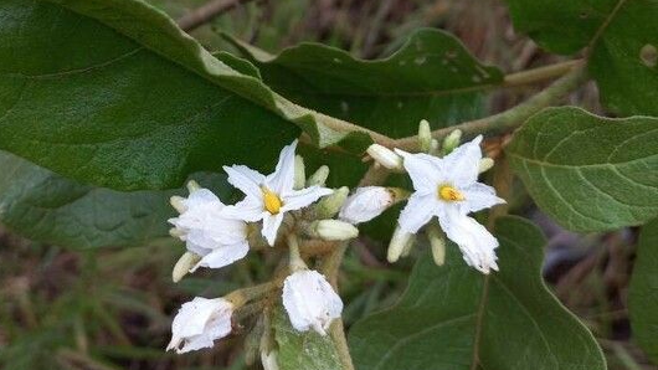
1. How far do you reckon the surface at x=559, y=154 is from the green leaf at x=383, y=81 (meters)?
0.161
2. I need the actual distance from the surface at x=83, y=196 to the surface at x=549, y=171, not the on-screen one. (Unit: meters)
0.247
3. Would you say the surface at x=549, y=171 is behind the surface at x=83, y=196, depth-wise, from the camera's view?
No.
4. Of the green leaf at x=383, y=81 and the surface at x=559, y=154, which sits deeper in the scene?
green leaf at x=383, y=81
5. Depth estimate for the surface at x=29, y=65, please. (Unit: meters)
0.571
